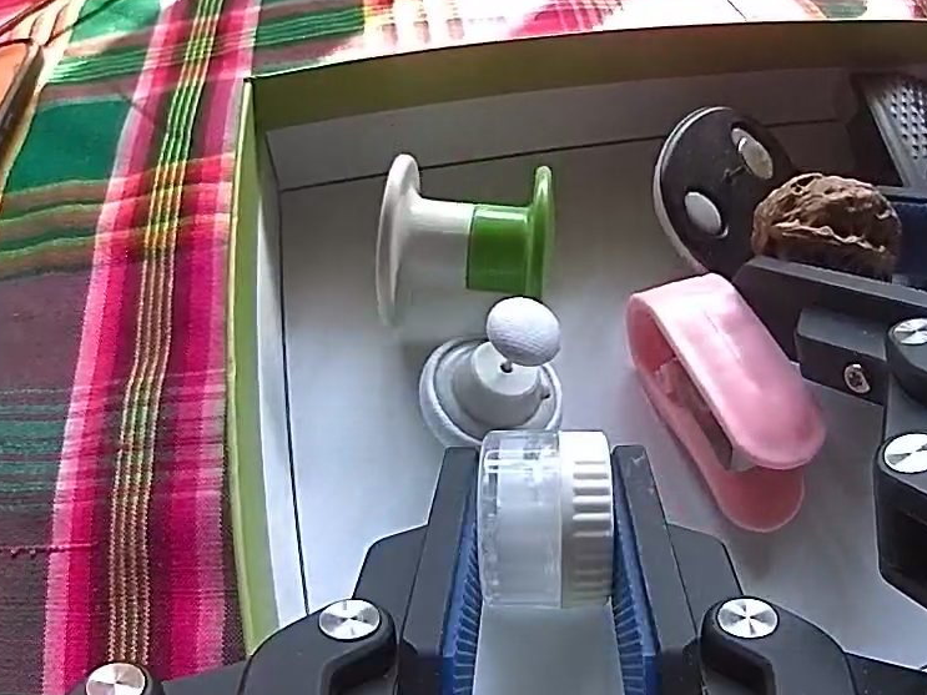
Query: With col = 1 - int(2 * x / width), which index would the pink clip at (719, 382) get, column 0 or column 1?
Result: column 0
Query: With columns numbered from the right edge, is the column shift that would bring the pink clip to the centre positive or negative?
Result: positive
